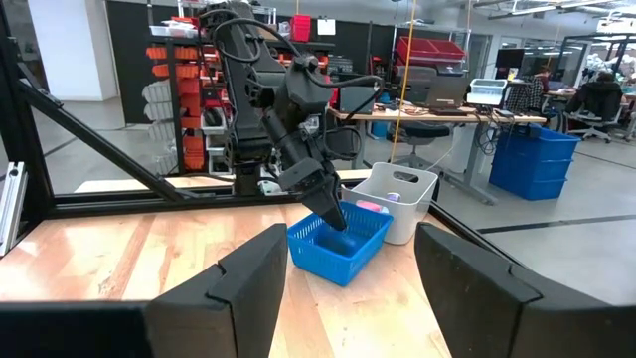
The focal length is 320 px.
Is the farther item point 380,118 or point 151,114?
point 151,114

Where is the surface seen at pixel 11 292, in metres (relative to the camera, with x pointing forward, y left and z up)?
(0.389, 0.378, -0.139)

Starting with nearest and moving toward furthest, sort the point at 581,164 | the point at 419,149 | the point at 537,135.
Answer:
the point at 537,135 < the point at 419,149 < the point at 581,164

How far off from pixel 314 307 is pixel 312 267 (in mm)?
65

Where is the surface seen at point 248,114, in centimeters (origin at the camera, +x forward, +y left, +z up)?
(60.0, 13.3, 12.1)

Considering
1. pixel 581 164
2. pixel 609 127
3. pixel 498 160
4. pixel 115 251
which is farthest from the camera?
pixel 609 127

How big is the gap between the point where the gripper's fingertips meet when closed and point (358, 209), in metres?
0.439

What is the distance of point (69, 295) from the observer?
389 millimetres

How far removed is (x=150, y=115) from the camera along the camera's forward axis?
2.532 m

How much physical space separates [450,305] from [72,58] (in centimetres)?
560.0

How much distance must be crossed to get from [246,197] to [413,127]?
2659 millimetres

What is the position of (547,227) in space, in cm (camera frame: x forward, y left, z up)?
(251.6, -180.0, -37.8)

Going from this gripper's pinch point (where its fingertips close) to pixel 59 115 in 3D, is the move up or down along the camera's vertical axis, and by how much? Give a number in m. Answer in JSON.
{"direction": "up", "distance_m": 0.121}

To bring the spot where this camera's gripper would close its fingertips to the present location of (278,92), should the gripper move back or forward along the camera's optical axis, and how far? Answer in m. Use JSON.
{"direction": "forward", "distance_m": 0.327}

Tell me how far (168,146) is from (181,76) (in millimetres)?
612

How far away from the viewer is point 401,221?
0.523 meters

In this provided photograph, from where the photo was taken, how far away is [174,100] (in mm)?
2418

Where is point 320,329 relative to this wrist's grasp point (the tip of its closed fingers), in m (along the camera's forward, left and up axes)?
(0.254, 0.010, -0.152)

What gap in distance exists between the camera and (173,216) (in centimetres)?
59.2

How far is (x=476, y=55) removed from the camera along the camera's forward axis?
5.310 m

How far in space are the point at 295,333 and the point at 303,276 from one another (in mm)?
101

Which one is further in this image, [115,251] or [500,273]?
[115,251]

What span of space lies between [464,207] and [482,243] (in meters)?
2.483

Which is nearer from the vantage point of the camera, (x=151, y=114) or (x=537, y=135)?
(x=151, y=114)

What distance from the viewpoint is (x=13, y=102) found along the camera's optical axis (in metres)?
0.485

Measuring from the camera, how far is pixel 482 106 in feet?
8.899

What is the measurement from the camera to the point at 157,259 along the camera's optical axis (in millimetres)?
468
